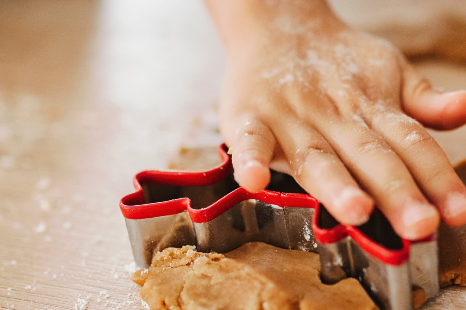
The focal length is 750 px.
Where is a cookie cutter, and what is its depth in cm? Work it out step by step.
Location: (280, 226)
Opposite edges: (127, 195), (437, 273)
Span in pixels = √((437 − 127)² + (273 − 195)²) = 320 px
Actual span ≈ 9.5 cm
Depth = focal length × actual span ÷ span in pixels = 750 × 9.5 ÷ 320 = 22.3 cm
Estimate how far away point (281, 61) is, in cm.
26.6
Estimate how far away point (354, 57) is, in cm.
27.4
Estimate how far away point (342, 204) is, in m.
0.201
